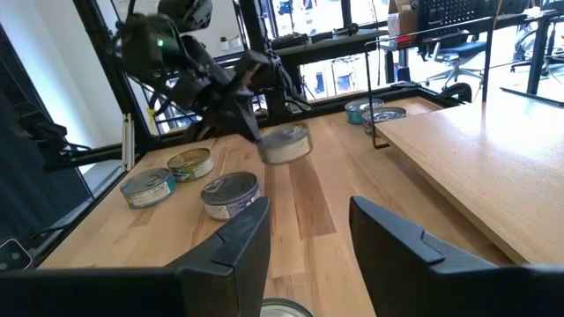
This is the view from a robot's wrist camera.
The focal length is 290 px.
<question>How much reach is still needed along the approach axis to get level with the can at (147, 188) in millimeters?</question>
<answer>335 mm</answer>
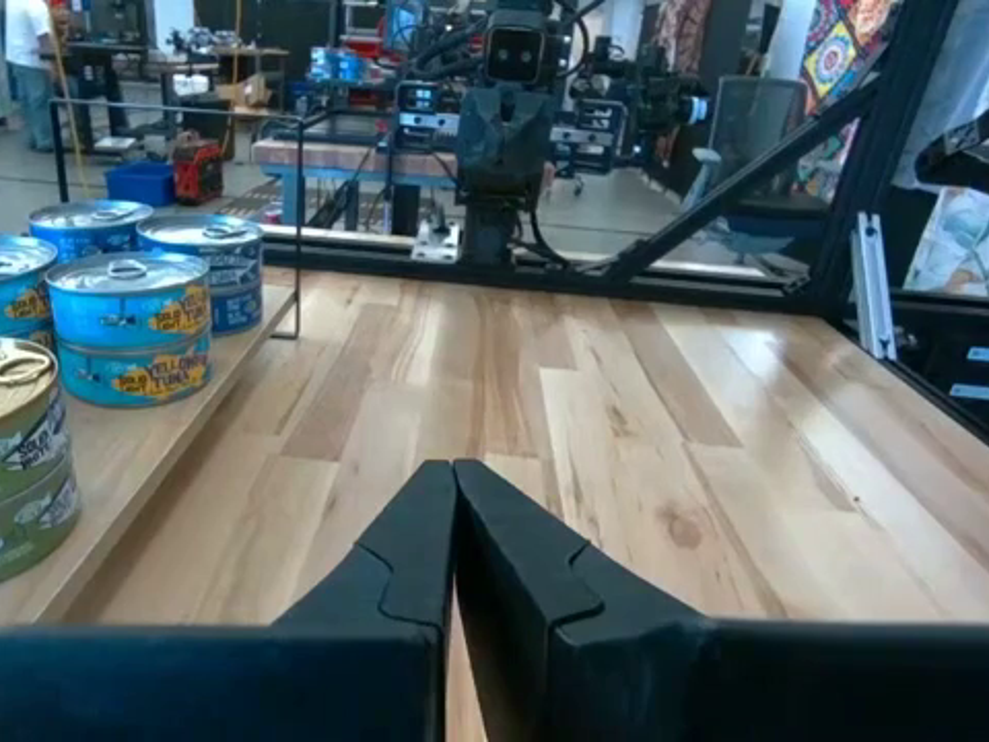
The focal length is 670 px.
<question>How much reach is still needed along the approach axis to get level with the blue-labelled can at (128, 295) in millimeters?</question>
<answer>233 mm</answer>
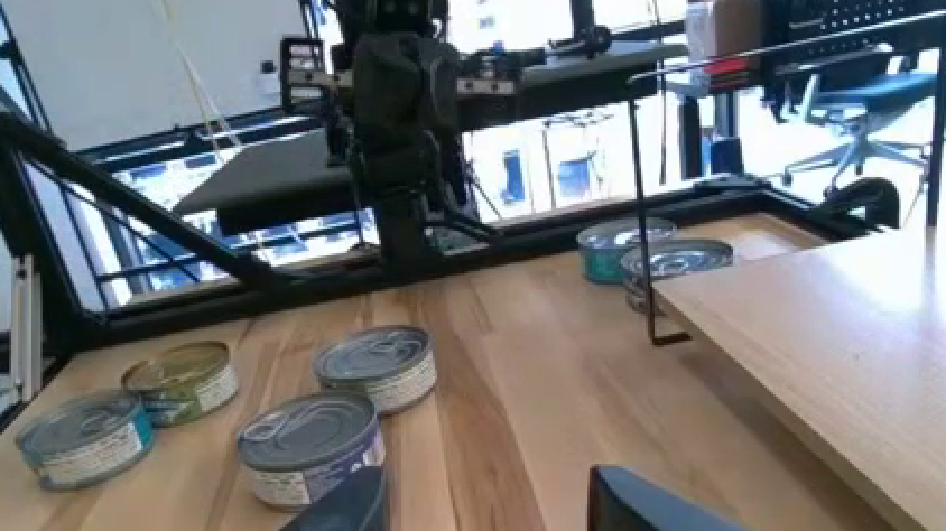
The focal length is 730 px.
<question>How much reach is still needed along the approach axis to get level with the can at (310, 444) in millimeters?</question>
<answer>279 mm</answer>
